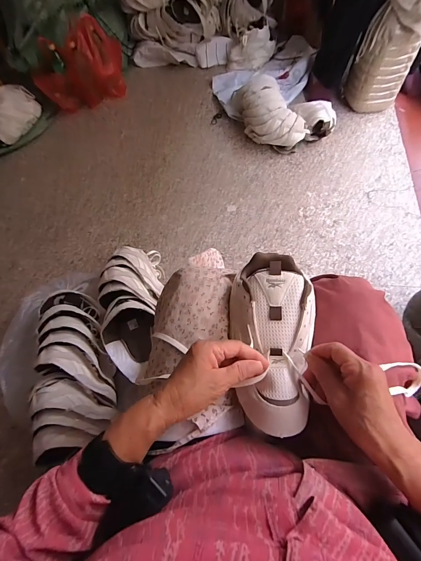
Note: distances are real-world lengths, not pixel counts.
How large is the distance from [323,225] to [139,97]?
112.4cm

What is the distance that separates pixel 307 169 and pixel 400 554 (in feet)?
3.544

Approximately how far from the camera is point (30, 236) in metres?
1.049

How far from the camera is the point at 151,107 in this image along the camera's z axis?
137.3cm

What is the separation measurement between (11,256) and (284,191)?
1002 millimetres

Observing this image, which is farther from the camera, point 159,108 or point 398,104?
point 159,108

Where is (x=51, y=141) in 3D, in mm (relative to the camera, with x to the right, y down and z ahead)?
(-718, -628, 1289)

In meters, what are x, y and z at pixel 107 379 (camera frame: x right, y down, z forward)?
(-0.274, 0.263, 0.759)

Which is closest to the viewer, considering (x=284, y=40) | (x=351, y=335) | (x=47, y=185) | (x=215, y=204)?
(x=351, y=335)

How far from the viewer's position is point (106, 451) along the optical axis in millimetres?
284

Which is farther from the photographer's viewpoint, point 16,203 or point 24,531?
point 16,203

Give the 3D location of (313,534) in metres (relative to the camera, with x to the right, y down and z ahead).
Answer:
(0.079, 0.196, 0.220)

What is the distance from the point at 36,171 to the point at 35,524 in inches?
52.58

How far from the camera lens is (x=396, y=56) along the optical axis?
39.14 inches

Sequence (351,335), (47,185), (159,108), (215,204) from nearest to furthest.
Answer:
(351,335) < (215,204) < (47,185) < (159,108)

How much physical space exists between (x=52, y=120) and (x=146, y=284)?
3.648ft

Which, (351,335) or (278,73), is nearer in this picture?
(351,335)

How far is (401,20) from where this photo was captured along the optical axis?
90.1cm

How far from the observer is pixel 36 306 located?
84.3 cm

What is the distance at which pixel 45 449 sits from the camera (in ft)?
2.051

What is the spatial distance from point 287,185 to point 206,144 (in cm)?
39.8

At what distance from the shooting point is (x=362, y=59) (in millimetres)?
1066

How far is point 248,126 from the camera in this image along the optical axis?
3.734ft
